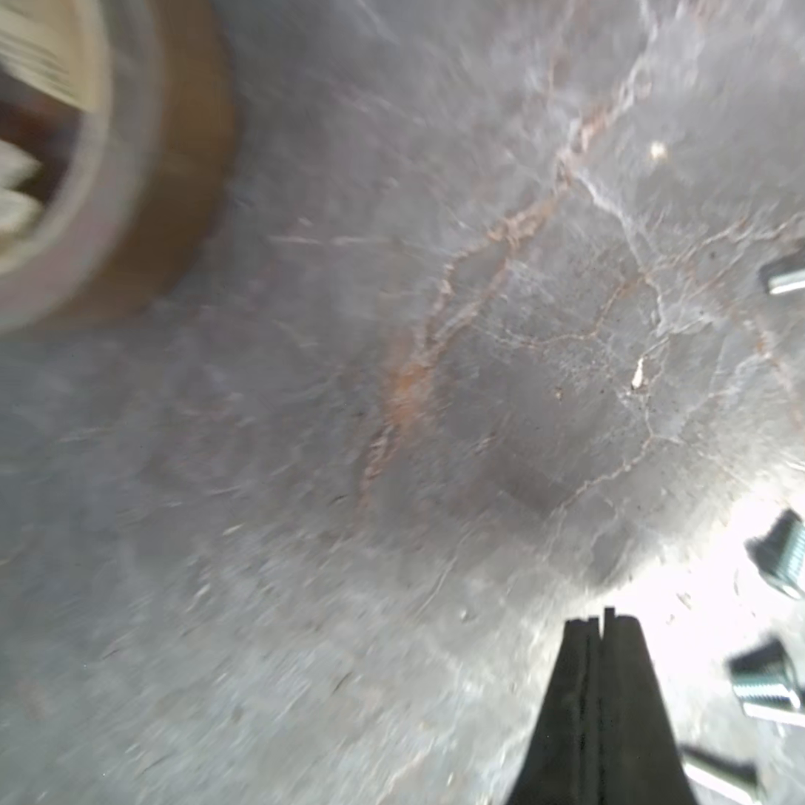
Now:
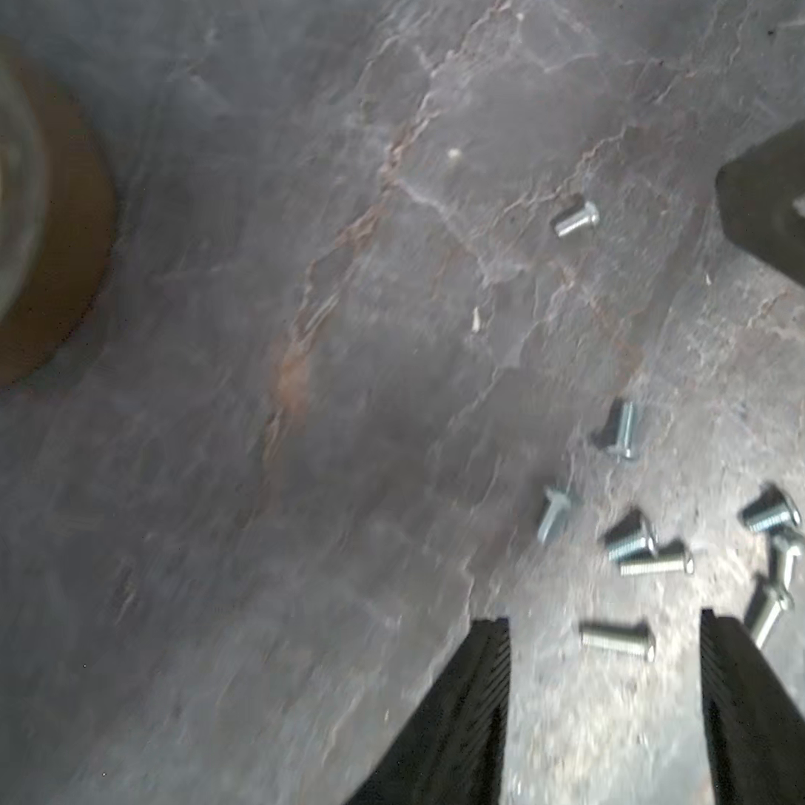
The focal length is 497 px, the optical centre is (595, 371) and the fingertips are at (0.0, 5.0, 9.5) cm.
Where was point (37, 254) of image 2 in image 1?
[143, 193]
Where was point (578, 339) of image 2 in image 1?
[759, 426]
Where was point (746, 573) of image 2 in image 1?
out of view
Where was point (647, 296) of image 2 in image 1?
out of view
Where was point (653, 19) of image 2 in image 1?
out of view
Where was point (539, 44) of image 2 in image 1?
[804, 16]
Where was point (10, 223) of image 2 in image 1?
[118, 149]
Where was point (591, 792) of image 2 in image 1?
out of view
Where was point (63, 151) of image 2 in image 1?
[181, 62]
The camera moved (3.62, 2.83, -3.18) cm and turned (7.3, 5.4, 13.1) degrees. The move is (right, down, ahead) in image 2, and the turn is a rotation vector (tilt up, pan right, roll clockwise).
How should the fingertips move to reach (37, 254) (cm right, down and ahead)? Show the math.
Match in image 1: (143, 193)
Lens distortion: small
Corrected for the turn = (143, 193) rotated by (-7.3, -5.4, -13.1) degrees = (38, 366)
Disparity in y = 366 - 254 = 112 px
Pixels from centre = 366 - 371 = -5 px
Depth = (focal length * move down - pixels from centre * move ahead) / disparity = (497 * 2.83 - (-5) * (-3.18)) / 112 = (1406.51 - 15.9) / 112 = 1390.61 / 112 = 12.4 cm
Right of the camera: about -14.0 cm
Down from the camera: about -2.7 cm
From the fingertips = (right, down, depth) - fingertips = (-14.0, -2.7, 12.4) - (0.0, 5.0, 9.5) = (-14.0, -7.7, 2.9) cm
Would the fingertips close on that exact spot? no
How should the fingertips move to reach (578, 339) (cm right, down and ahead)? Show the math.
Match in image 1: (759, 426)
Lens distortion: small
Corrected for the turn = (759, 426) rotated by (-7.3, -5.4, -13.1) degrees = (726, 455)
Disparity in x = 726 - 578 = 148 px
Pixels from centre = 726 - 595 = 131 px
Depth = (focal length * move right - pixels from centre * move ahead) / disparity = (497 * 3.62 - 131 * (-3.18)) / 148 = (1799.14 - (-416.58)) / 148 = 2215.72 / 148 = 15.0 cm
Right of the camera = (x - centre x) * depth / focal length = (578 - 595) * 15.0 / 497 = -0.5 cm
Down from the camera = (y - centre y) * depth / focal length = (339 - 371) * 15.0 / 497 = -1.0 cm
From the fingertips = (right, down, depth) - fingertips = (-0.5, -1.0, 15.0) - (0.0, 5.0, 9.5) = (-0.5, -6.0, 5.5) cm
Would the fingertips close on that exact spot? no
